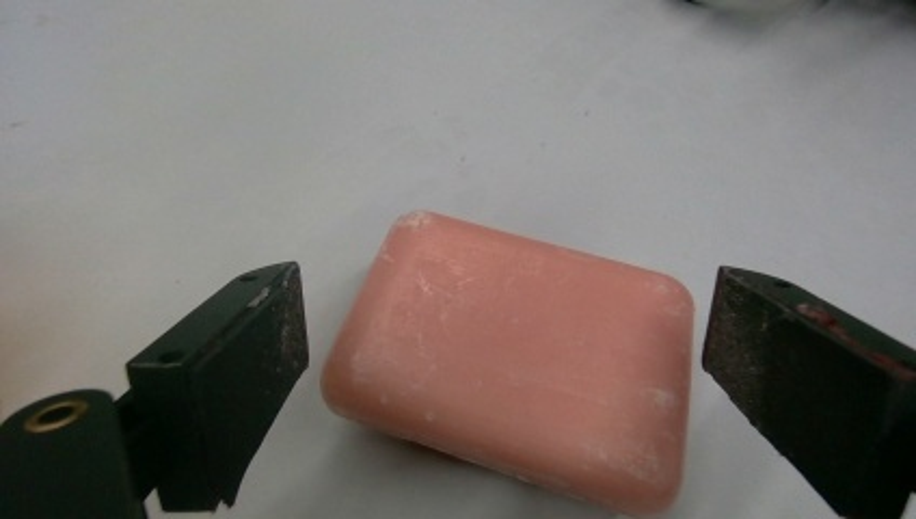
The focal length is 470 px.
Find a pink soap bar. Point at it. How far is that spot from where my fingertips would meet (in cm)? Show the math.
Where the fingertips would meet: at (498, 290), depth: about 11.4 cm
Pink soap bar: at (510, 357), depth: about 9.8 cm
Forward = object depth - fingertip depth = 9.8 - 11.4 = -1.6 cm
Right of the fingertips: about 0.1 cm
Down from the fingertips: about 1.3 cm
Distance = sqrt(forward^2 + right^2 + down^2) = sqrt((-1.6)^2 + 0.1^2 + 1.3^2) = 2.1 cm
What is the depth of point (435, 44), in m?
0.203
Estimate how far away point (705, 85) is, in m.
0.191
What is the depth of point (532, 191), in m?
0.160
